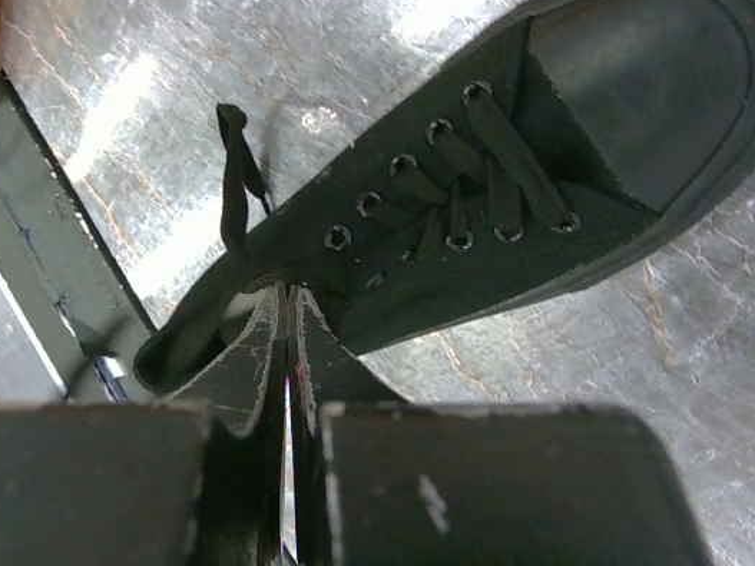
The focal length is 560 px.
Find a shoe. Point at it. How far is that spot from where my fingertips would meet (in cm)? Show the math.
Where the fingertips would meet: at (289, 301), depth ≈ 14.9 cm
Shoe: at (580, 135), depth ≈ 15.4 cm
Forward = object depth - fingertip depth = 15.4 - 14.9 = 0.5 cm
Right of the fingertips ≈ 8.0 cm
Down from the fingertips ≈ -4.5 cm
Total distance = √(forward² + right² + down²) = √(0.5² + 8.0² + (-4.5)²) = 9.2 cm
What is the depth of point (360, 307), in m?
0.20
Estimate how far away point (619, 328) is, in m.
0.20
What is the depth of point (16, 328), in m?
0.43
